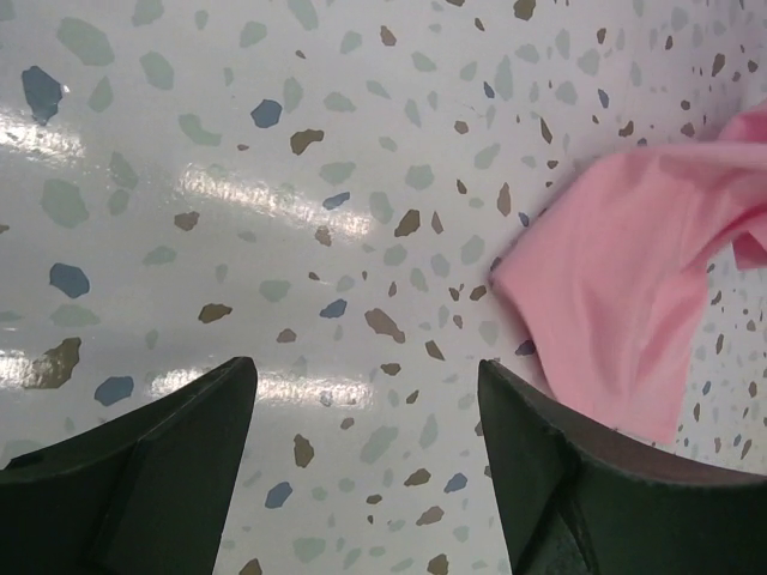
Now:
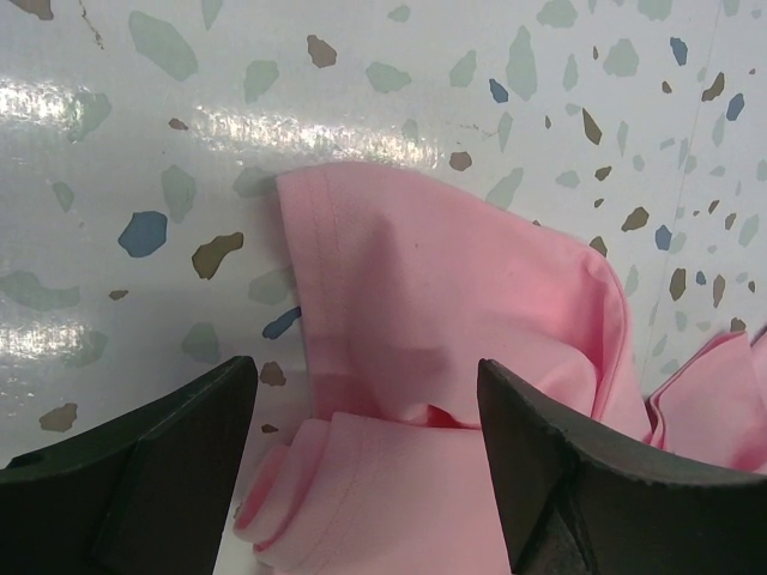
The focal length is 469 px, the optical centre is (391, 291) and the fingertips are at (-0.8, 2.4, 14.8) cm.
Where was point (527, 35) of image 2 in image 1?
[509, 61]
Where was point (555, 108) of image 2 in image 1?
[523, 111]
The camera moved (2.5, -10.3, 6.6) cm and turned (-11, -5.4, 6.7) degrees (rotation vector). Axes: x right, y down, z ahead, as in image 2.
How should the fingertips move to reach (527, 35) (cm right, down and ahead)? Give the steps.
Match in image 1: (509, 61)
Lens distortion: small
Without the rotation = (509, 61) rotated by (11, 5.4, -6.7) degrees = (538, -91)
Disparity in y = -91 − 35 = -126 px
Pixels from centre = -91 − 291 = -382 px
Depth = (focal length × move down − pixels from centre × move ahead) ÷ disparity = (469 × (-10.3) − (-382) × 6.6) ÷ (-126) = (-4830.7 − (-2521.2)) ÷ (-126) = -2309.5 ÷ (-126) = 18.3 cm
Right of the camera = (x − centre x) × depth ÷ focal length = (527 − 391) × 18.3 ÷ 469 = 5.3 cm
Down from the camera = (y − centre y) × depth ÷ focal length = (35 − 291) × 18.3 ÷ 469 = -10.0 cm
Offset = (right, down, depth) − fingertips = (5.3, -10.0, 18.3) − (-0.8, 2.4, 14.8) = (6.1, -12.4, 3.5) cm
Between the fingers? no
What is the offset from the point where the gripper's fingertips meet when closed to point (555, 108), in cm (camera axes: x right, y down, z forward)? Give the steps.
Match in image 1: (523, 111)
Lens distortion: small
Without the rotation = (523, 111) rotated by (11, 5.4, -6.7) degrees = (558, -30)
Disparity in y = -30 − 108 = -138 px
Pixels from centre = -30 − 291 = -321 px
Depth = (focal length × move down − pixels from centre × move ahead) ÷ disparity = (469 × (-10.3) − (-321) × 6.6) ÷ (-138) = (-4830.7 − (-2118.6)) ÷ (-138) = -2712.1 ÷ (-138) = 19.7 cm
Right of the camera = (x − centre x) × depth ÷ focal length = (555 − 391) × 19.7 ÷ 469 = 6.9 cm
Down from the camera = (y − centre y) × depth ÷ focal length = (108 − 291) × 19.7 ÷ 469 = -7.7 cm
Offset = (right, down, depth) − fingertips = (6.9, -7.7, 19.7) − (-0.8, 2.4, 14.8) = (7.7, -10.1, 4.9) cm
Between the fingers? no
